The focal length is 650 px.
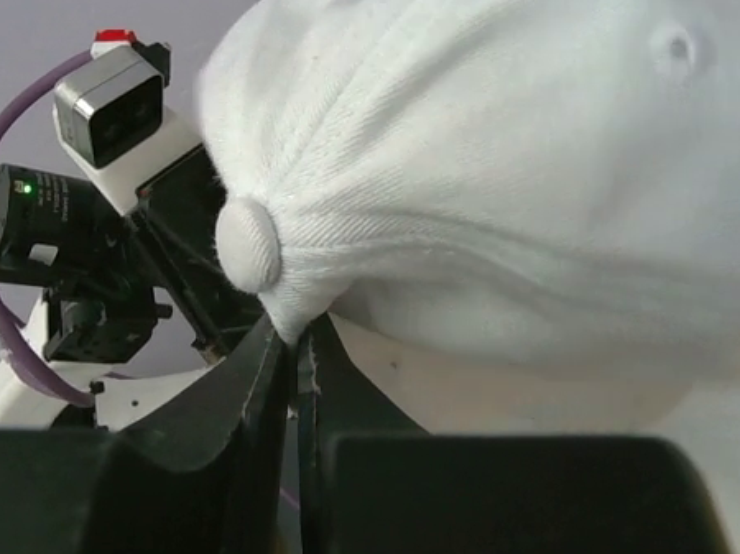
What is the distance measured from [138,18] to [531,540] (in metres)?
0.823

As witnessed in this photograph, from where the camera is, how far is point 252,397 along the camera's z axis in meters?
0.089

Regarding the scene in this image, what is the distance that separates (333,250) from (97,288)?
1.014 feet

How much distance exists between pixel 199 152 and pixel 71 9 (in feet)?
1.708

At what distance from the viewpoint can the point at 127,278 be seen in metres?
0.384

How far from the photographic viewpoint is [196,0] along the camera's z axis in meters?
0.761

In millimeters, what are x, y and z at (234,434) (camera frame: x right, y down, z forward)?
(-16, 18, 74)

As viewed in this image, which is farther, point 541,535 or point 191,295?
point 191,295

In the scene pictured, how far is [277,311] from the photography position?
0.395ft

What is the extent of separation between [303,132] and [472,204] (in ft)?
0.106

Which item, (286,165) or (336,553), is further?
(286,165)

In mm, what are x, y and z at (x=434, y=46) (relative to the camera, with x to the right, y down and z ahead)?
(11, -40, 111)

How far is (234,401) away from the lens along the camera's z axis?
8.7 cm

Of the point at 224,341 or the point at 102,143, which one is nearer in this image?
the point at 102,143

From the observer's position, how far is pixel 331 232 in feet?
0.363

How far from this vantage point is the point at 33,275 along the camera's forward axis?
341 mm

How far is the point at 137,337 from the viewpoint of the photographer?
42.4cm
